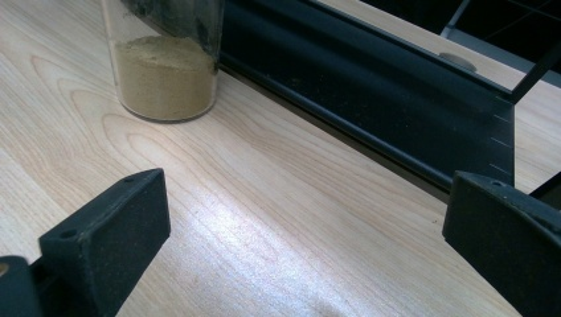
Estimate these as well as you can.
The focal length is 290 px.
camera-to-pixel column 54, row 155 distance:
96 mm
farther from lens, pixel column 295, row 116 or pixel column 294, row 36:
pixel column 294, row 36
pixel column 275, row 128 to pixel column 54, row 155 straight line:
83 mm
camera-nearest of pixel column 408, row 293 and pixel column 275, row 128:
pixel column 408, row 293
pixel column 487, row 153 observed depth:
143 mm
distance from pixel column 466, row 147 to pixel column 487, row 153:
11 mm
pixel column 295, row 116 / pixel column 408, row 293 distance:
88 mm
